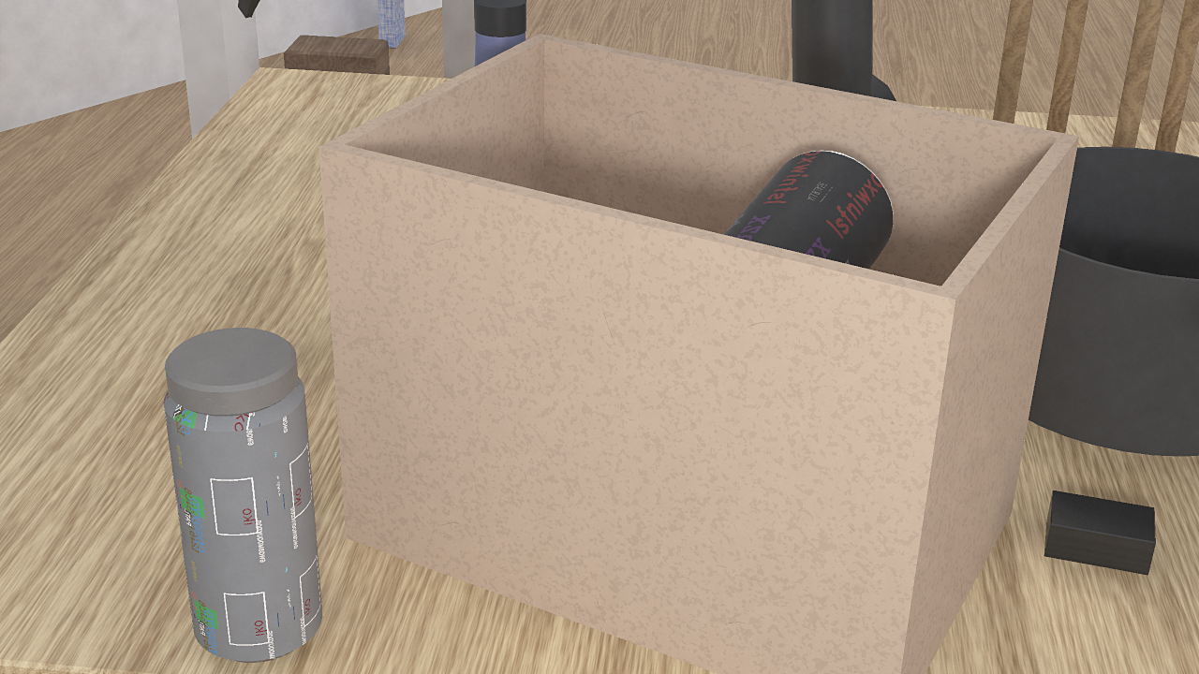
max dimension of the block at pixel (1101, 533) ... 54mm
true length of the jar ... 156mm
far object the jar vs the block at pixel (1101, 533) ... the block
